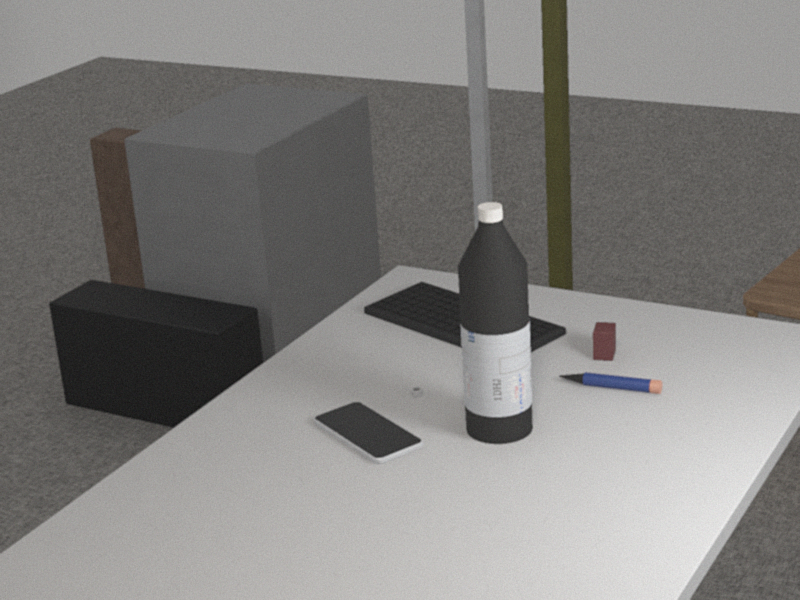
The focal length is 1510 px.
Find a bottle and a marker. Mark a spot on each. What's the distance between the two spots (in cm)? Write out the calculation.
Bottle: pixel (495, 333), depth ≈ 189.9 cm
Marker: pixel (616, 382), depth ≈ 207.2 cm
Difference in the image plane ≈ 19.0 cm
Depth difference = 207.2 − 189.9 = 17.3 cm
Distance = √(difference in the image plane² + depth difference²) = √(19.0² + 17.3²) = 25.7 cm
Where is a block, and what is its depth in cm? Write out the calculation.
Pixel: (604, 341)
Edge pixels: (604, 322), (604, 360)
Apparent span = 360 − 322 = 38 px
True span ≈ 5.4 cm
Depth = focal length × true span ÷ apparent span = 1510 × 5.4 ÷ 38 = 214.6 cm
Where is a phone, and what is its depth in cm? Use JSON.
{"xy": [368, 432], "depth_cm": 199.6}
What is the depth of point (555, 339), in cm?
224.0
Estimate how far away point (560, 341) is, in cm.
223.8
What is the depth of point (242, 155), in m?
3.939
